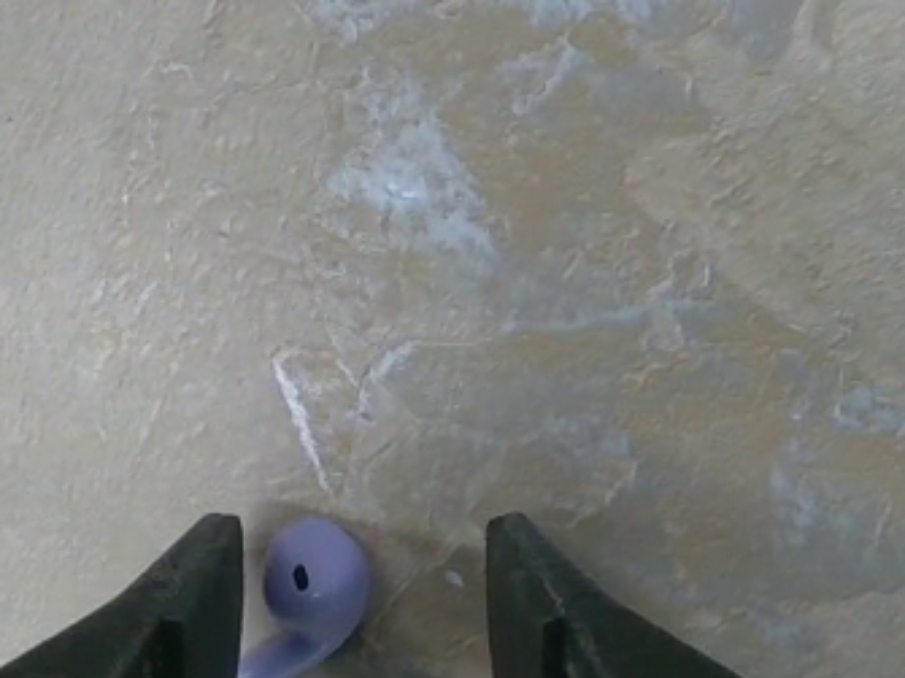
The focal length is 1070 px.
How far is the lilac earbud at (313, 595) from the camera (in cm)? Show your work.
True size ~ 2.4 cm
Endpoints: (293, 676), (332, 521)
Size in pixels = sqrt((332 - 293)**2 + (676 - 521)**2) = 160 px
Depth = focal length * true size / size in pixels = 1070 * 2.4 / 160 = 16.1 cm
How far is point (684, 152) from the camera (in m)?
0.15
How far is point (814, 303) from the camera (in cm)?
14.6
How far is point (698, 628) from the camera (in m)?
0.15
